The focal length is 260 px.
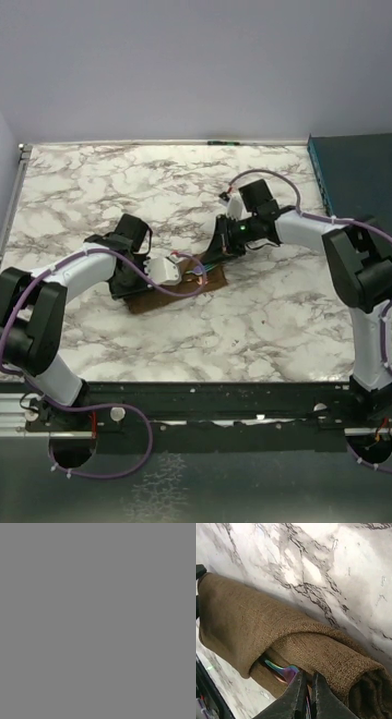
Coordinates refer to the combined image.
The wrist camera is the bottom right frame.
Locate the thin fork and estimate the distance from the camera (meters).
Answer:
(280, 671), 0.173 meters

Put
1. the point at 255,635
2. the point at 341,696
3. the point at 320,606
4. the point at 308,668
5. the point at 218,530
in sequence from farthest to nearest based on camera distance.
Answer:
the point at 218,530
the point at 255,635
the point at 320,606
the point at 308,668
the point at 341,696

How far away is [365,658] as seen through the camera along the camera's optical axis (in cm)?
12.9

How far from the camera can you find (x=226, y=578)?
26.2cm

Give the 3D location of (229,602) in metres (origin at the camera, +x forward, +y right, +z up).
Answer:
(0.229, -0.054, 0.016)

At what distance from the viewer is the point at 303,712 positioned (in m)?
0.08

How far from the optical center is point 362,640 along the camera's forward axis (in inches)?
5.59

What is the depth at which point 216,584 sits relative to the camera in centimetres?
26.0

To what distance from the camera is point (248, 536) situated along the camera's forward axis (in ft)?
0.70

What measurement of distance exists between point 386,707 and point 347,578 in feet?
0.24

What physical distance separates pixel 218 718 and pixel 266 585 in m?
0.35

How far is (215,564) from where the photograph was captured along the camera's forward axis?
0.29m

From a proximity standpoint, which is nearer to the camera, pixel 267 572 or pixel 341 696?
pixel 341 696

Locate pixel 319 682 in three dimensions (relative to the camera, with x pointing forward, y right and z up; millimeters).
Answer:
(119, 12, -28)

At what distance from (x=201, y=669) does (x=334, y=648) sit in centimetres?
42.8

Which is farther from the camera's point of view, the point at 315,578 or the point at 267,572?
the point at 267,572

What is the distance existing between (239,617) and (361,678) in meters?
0.12

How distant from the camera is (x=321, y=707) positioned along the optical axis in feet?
0.29
